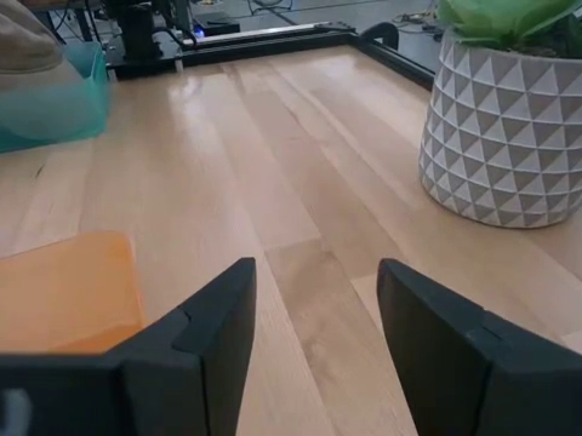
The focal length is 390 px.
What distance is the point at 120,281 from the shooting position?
271mm

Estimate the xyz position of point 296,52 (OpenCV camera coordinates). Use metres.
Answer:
(0.009, -0.266, 0.628)

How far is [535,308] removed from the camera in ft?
0.806

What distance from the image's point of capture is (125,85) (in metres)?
0.542

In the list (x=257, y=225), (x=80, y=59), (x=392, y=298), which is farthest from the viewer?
(x=80, y=59)

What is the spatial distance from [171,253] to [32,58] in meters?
0.337

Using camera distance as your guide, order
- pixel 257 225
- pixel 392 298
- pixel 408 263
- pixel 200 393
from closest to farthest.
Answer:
pixel 200 393
pixel 392 298
pixel 408 263
pixel 257 225

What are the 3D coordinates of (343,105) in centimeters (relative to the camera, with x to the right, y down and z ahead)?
(6.2, -13.3, 46.6)

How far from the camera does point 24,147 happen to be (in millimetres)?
455

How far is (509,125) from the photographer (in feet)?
0.851

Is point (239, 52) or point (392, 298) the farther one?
point (239, 52)

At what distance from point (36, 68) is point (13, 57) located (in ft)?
0.078

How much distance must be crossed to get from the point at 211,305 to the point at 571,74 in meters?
0.255

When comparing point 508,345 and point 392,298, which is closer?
point 508,345

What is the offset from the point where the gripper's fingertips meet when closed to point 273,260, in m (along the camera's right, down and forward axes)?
(-0.020, 0.013, 0.173)

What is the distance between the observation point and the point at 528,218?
299 millimetres

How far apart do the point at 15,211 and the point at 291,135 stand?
10.63 inches

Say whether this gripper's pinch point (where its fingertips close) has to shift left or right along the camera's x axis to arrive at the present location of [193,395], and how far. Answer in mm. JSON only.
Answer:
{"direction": "left", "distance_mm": 21}

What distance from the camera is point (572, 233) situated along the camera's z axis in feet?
0.965

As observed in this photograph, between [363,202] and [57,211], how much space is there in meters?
0.263

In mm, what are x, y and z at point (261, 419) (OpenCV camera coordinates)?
(-15, 103, 200)

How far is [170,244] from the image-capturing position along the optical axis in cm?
29.9

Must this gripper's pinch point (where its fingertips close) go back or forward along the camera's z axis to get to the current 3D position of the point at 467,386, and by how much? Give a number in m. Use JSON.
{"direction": "back", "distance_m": 0.043}

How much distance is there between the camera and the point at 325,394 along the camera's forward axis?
210 millimetres

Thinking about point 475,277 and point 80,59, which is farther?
point 80,59

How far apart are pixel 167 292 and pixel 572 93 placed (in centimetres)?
28.1

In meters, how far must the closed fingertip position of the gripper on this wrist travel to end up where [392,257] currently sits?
0.185
